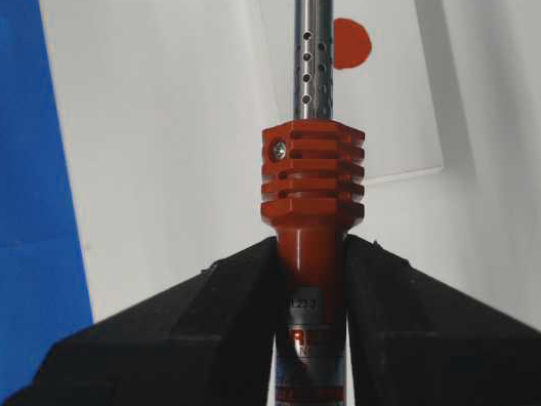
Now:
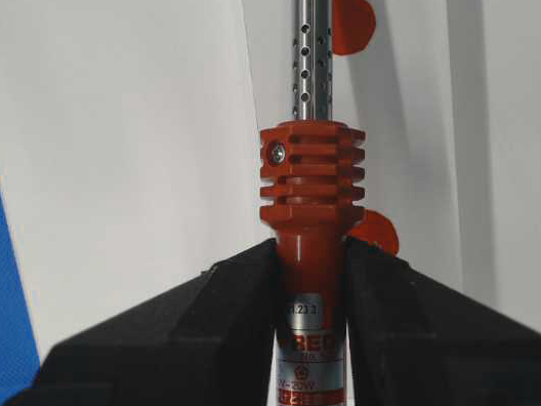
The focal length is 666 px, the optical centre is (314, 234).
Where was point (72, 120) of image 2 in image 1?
[98, 7]
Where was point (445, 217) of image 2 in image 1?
[398, 30]
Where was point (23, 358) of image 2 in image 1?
[45, 216]
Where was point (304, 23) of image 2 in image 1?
moved
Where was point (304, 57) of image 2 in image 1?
moved
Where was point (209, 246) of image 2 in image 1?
[208, 100]
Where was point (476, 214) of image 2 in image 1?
[431, 57]
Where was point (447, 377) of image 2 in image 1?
on the gripper
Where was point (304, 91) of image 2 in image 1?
moved
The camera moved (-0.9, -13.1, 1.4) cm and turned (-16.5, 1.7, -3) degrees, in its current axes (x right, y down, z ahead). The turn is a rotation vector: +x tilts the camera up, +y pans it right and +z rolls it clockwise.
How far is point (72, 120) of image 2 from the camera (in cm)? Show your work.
Same point in image 1: (98, 7)
Lens distortion: small
With the camera's turn undone = (98, 7) rotated by (16.5, -1.7, 3) degrees = (58, -257)
Shift in y = -257 - 120 = -377 px
Pixels from centre = -257 - 234 = -491 px
Depth = (focal length * move down - pixels from centre * move ahead) / shift = (666 * (-13.1) - (-491) * 1.4) / (-377) = (-8724.6 - (-687.4)) / (-377) = -8037.2 / (-377) = 21.3 cm
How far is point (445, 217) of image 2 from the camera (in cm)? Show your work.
Same point in image 1: (398, 30)
Lens distortion: small
With the camera's turn undone = (398, 30) rotated by (16.5, -1.7, 3) degrees = (406, -201)
Shift in y = -201 - 217 = -418 px
Pixels from centre = -201 - 234 = -435 px
Depth = (focal length * move down - pixels from centre * move ahead) / shift = (666 * (-13.1) - (-435) * 1.4) / (-418) = (-8724.6 - (-609)) / (-418) = -8115.6 / (-418) = 19.4 cm
